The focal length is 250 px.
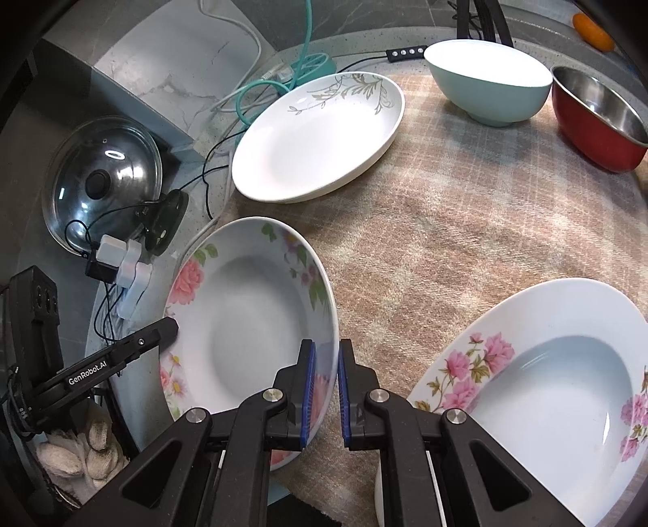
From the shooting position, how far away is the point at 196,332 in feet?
0.63

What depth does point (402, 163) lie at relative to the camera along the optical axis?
0.17m

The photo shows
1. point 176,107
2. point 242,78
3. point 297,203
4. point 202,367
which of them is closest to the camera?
point 202,367

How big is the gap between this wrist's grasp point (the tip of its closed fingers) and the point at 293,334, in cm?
3.2

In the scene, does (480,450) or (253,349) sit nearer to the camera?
(480,450)

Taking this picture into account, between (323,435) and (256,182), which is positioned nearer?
(323,435)

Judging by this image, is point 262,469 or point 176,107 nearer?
point 262,469

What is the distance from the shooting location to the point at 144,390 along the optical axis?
306 millimetres

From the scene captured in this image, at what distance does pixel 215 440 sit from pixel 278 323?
4.03 inches

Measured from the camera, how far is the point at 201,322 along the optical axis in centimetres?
19.3

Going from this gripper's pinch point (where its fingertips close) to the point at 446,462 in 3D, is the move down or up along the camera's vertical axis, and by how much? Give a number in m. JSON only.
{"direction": "down", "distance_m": 0.017}

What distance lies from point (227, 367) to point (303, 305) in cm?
8.5

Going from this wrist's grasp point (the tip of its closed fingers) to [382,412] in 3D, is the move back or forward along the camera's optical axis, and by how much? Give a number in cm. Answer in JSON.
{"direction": "back", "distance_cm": 5.8}

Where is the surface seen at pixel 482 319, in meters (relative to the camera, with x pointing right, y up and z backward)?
(0.075, -0.018, -0.102)

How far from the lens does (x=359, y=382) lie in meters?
0.09

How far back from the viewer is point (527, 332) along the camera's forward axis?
9.2 cm

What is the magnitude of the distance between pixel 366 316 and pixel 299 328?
44mm

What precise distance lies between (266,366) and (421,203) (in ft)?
0.50

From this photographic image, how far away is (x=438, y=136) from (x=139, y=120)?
54.2 centimetres

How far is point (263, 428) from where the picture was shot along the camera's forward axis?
2.51 inches

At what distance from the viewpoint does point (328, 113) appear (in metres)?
0.23

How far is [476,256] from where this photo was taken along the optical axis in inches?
5.33

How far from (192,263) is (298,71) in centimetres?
35.7

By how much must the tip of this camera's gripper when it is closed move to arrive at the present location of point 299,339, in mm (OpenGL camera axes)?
(-17, 1, -21)

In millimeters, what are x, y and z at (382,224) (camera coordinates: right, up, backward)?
(41, 40, -173)

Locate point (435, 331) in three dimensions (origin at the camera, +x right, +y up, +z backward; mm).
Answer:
(66, -30, -137)

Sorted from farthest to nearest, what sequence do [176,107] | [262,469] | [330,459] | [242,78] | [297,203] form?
1. [242,78]
2. [176,107]
3. [297,203]
4. [330,459]
5. [262,469]
